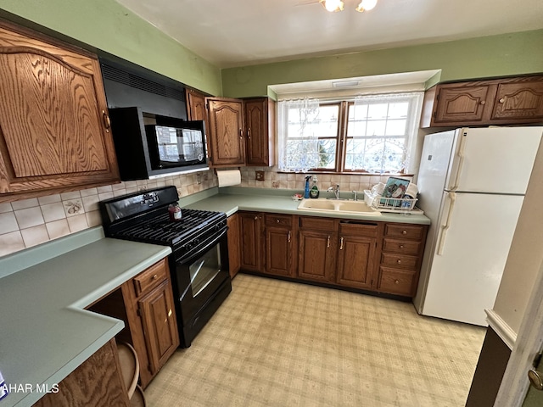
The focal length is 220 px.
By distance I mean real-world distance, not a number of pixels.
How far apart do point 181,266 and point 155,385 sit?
30.8 inches

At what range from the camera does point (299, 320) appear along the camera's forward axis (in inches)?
77.6

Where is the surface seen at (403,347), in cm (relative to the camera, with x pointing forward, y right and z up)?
(171, 104, -113)

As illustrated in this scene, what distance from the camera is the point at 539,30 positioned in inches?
65.0

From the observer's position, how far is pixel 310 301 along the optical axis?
87.6 inches

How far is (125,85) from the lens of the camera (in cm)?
151

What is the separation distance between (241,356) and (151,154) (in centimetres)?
162

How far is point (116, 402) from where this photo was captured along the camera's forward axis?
88cm

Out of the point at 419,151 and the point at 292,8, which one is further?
the point at 419,151

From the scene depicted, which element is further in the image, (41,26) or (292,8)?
(292,8)

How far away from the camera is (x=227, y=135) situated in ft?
7.94

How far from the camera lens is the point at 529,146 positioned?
1.46 m

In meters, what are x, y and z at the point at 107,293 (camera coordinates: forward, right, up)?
(1.08, -0.81, -0.45)

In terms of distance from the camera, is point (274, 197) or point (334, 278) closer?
point (334, 278)

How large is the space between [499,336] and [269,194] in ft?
7.70

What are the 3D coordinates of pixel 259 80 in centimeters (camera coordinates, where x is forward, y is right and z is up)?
(237, -13, 134)

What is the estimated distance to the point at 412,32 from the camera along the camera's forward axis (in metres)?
1.73

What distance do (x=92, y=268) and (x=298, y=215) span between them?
1.68 m

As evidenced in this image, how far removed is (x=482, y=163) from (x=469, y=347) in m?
1.43

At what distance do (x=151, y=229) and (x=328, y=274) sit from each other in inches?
70.0

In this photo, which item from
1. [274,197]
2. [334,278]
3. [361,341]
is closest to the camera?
[361,341]

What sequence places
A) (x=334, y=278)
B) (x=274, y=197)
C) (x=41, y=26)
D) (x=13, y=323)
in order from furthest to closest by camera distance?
1. (x=274, y=197)
2. (x=334, y=278)
3. (x=41, y=26)
4. (x=13, y=323)

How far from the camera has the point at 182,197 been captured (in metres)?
2.38
